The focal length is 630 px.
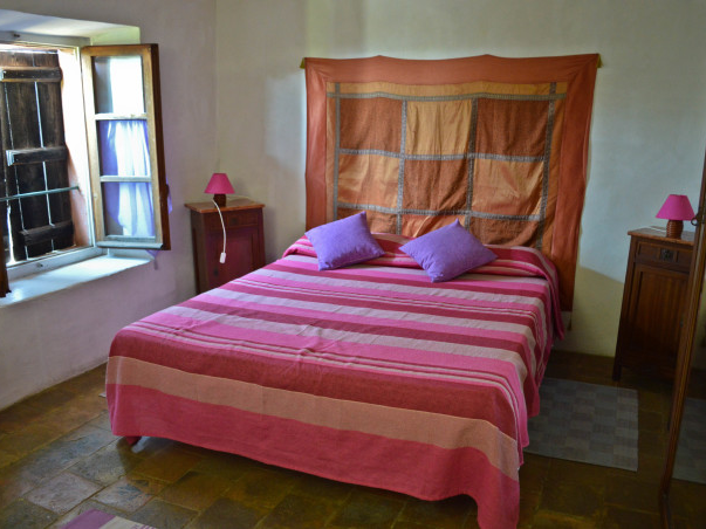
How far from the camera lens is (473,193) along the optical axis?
14.2ft

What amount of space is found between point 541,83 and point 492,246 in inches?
43.1

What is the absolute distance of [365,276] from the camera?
12.9 ft

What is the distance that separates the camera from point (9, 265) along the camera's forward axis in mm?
3821

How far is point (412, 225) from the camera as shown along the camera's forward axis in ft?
14.7

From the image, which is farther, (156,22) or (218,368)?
(156,22)

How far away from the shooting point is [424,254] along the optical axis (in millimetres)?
3980

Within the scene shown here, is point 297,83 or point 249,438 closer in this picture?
point 249,438

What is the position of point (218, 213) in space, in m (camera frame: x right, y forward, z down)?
(-0.97, 4.56, -0.37)

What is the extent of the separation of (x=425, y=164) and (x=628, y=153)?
131 centimetres

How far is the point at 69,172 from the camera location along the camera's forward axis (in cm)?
423

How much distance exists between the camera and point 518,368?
2.66m

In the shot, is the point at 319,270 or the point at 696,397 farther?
the point at 319,270

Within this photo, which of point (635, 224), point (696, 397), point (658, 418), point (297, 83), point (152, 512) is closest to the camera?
point (696, 397)

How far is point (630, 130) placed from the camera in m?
3.90

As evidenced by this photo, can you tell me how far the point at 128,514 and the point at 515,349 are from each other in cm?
177

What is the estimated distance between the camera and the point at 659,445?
3066 millimetres

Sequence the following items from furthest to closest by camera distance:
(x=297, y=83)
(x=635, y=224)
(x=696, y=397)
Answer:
(x=297, y=83) → (x=635, y=224) → (x=696, y=397)

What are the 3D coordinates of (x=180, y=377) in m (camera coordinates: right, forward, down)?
(-0.78, 2.85, 0.51)

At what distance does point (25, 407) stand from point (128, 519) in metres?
1.30

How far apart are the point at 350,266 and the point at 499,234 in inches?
41.4

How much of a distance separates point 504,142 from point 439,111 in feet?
1.61

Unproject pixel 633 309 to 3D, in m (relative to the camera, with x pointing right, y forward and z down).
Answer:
(1.66, 3.68, 0.27)
